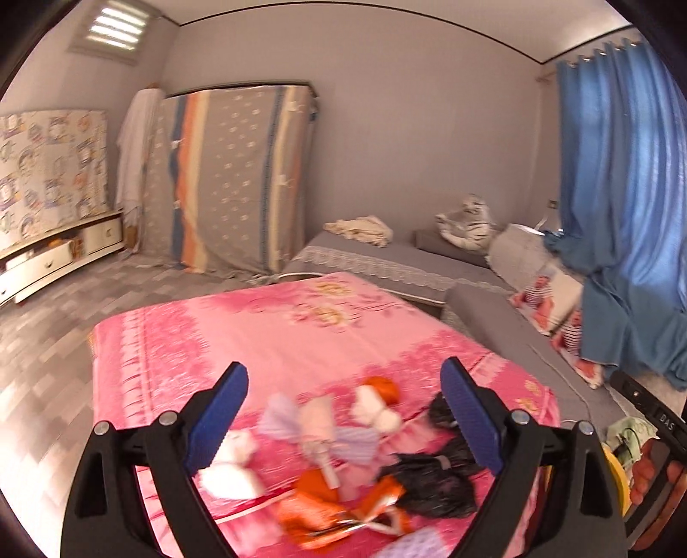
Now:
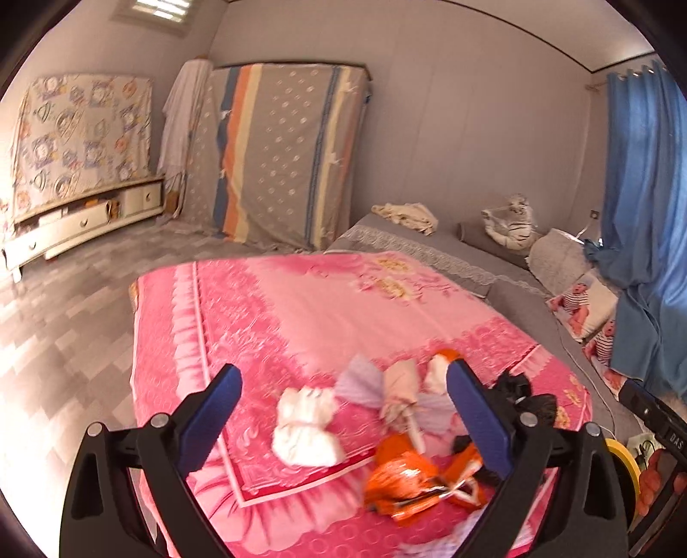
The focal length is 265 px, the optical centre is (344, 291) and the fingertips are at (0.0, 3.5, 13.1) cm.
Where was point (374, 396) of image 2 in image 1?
[295, 432]
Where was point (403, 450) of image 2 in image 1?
[316, 485]
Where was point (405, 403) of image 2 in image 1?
[317, 440]
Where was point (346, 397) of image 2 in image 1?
[269, 434]
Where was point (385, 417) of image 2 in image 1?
[303, 453]
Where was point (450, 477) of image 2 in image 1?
[364, 510]
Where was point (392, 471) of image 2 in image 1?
[292, 507]
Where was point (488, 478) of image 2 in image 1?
[415, 507]
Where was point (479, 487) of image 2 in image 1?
[405, 516]
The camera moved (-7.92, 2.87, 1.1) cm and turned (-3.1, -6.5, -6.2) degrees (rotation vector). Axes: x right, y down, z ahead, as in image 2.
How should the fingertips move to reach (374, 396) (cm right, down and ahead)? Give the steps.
In image 1: (295, 432)
Lens distortion: too large to triangulate
Depth ≈ 28.8 cm
Right of the camera ≈ 3.4 cm
Down from the camera ≈ 12.1 cm
From the fingertips = (right, down, depth) − fingertips = (3.4, 12.1, 28.8) − (0.0, 3.5, 13.1) = (3.4, 8.6, 15.7) cm
Between the fingers? no
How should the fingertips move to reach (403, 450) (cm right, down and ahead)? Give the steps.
In image 1: (316, 485)
Lens distortion: too large to triangulate
Depth ≈ 21.5 cm
Right of the camera ≈ 5.6 cm
Down from the camera ≈ 15.1 cm
From the fingertips = (right, down, depth) − fingertips = (5.6, 15.1, 21.5) − (0.0, 3.5, 13.1) = (5.6, 11.6, 8.4) cm
Between the fingers? no
